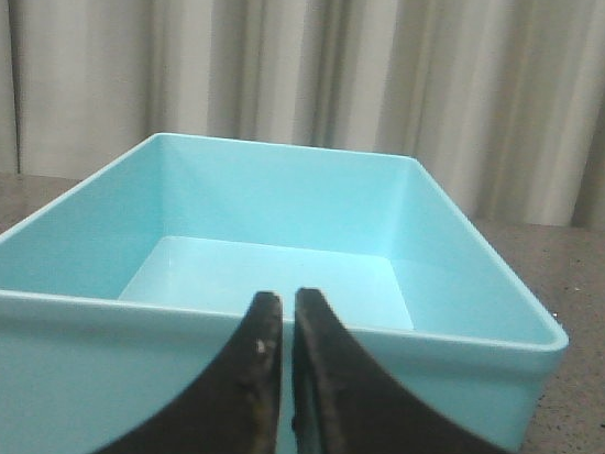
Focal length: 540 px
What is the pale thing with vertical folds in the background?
A curtain
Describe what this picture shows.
An empty light blue open-topped bin sits on a brown speckled surface in front of a pale curtain, with dark, blurry gripper fingers at the bottom of the view.
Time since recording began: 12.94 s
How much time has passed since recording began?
12.94 s
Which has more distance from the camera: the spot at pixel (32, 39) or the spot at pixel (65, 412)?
the spot at pixel (32, 39)
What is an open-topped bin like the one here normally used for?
It is used for holding or storing things.
